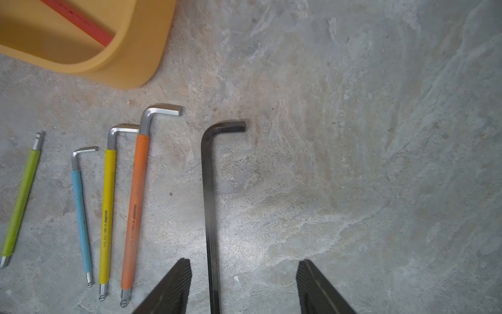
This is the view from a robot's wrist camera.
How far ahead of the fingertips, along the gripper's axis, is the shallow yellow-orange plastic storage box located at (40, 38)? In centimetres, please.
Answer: 17.1 centimetres
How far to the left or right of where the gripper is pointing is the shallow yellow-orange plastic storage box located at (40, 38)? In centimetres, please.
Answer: Left 23.1 centimetres
